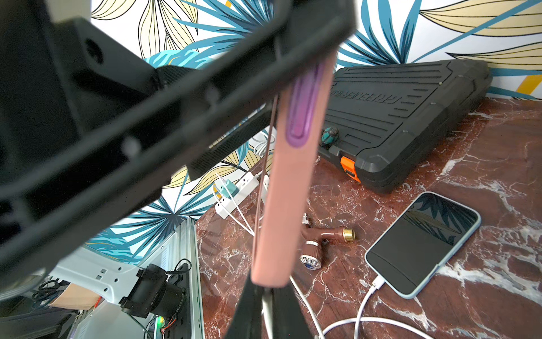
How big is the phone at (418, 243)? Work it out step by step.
Physical size ≈ 15.2 cm
Opposite edges: (385, 279), (456, 202)
Size in pixels = sqrt((456 - 385)^2 + (279 - 202)^2) = 105 px
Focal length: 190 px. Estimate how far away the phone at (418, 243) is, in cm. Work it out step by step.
Distance = focal length * physical size / size in pixels = 190 * 15.2 / 105 = 27.5 cm
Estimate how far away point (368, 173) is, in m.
0.331
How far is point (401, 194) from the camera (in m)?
0.342
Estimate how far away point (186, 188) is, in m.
0.713
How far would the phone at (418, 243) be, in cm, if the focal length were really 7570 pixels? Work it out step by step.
Distance = focal length * physical size / size in pixels = 7570 * 15.2 / 105 = 1095.8 cm
